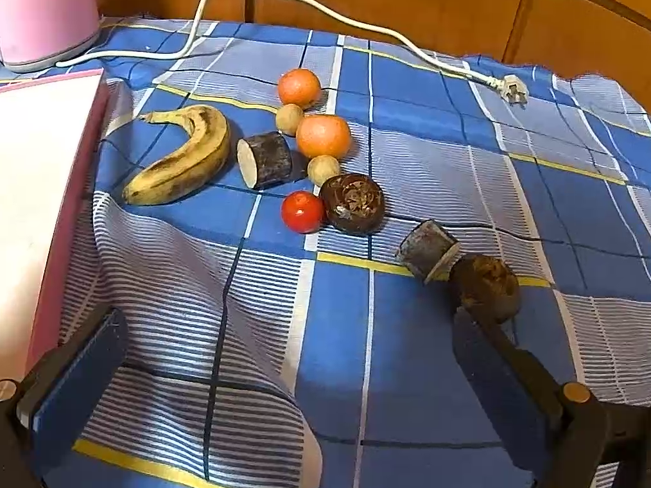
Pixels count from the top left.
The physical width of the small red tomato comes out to 2.8 cm.
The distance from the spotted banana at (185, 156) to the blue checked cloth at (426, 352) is 19.1 cm.
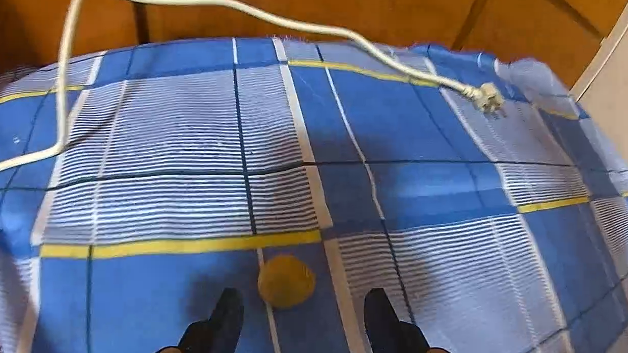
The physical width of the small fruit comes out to 2.8 cm.
